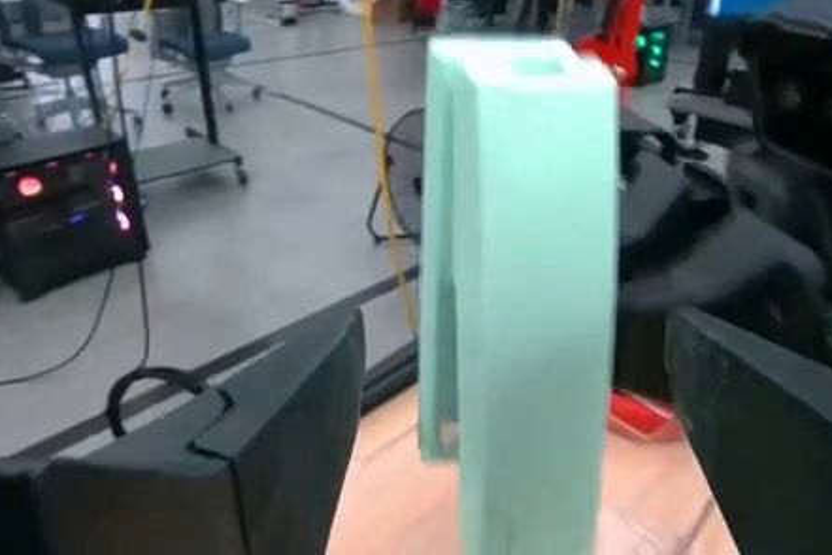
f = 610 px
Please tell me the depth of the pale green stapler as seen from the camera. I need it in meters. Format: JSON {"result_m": 0.114}
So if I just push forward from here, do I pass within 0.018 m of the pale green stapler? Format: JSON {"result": true}
